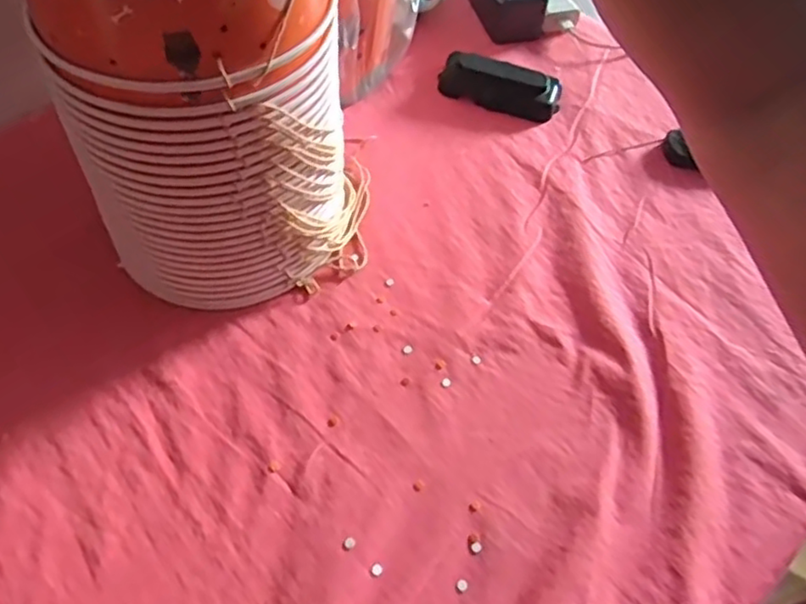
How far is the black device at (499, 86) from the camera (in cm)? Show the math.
Edges: (440, 71), (559, 103)
True size ~ 11.0 cm
Apparent size = sqrt((559 - 440)**2 + (103 - 71)**2) = 123 px
Focal length ~ 670 px
Depth = focal length * true size / apparent size = 670 * 11.0 / 123 = 59.9 cm
